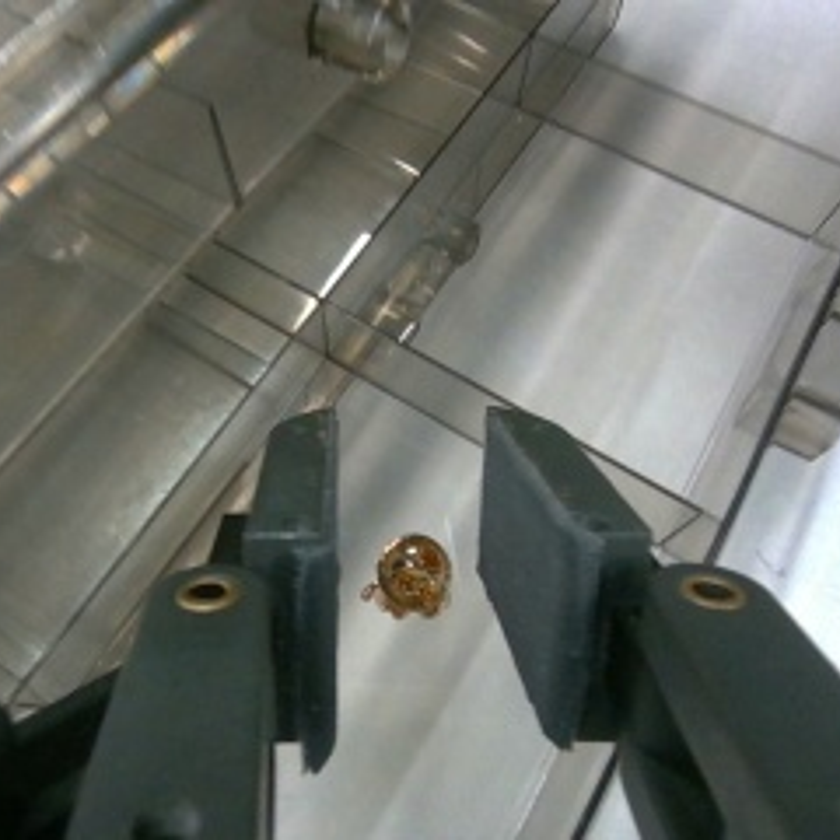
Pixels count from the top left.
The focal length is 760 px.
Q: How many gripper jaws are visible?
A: There are two gripper jaws.
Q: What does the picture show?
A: A dark two-jawed gripper is poised over a small shiny amber-gold object on a pale surface, with clear plastic compartments around it.
Q: Grasp planning: width of the loose amber bead near (414, 575)?
A: ~11 mm.
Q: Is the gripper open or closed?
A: Open
Q: From the camera, how far is the loose amber bead near (414, 575)?
A: ~105 mm.
